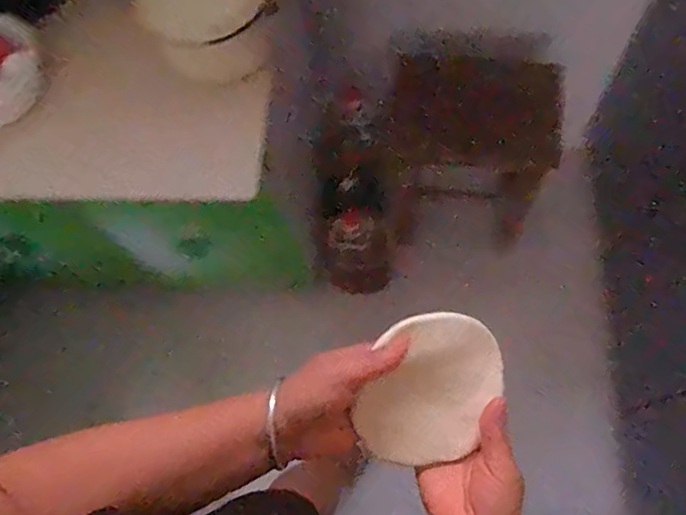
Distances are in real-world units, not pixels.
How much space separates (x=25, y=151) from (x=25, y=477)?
0.731 meters

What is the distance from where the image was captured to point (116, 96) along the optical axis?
1015 millimetres

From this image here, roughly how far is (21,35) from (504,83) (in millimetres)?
863

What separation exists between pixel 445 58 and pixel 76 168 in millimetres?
737

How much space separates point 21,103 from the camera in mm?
921

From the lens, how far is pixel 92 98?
3.202 ft

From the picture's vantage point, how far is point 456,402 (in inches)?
16.52

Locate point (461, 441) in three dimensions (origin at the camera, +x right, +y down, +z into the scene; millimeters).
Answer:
(98, 149, 419)

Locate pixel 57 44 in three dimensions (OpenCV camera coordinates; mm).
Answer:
(-427, -321, 888)

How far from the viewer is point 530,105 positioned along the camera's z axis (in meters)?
1.132

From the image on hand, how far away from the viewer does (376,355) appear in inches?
15.01

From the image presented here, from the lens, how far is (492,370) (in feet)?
1.368

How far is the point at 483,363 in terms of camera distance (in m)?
0.416

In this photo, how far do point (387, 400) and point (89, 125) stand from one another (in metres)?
0.836

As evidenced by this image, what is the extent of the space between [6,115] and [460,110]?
2.634 ft

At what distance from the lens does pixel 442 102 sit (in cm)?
112.3

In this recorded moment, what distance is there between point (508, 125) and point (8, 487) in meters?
1.038

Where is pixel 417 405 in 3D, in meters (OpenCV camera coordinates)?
(0.062, 0.119, 0.418)
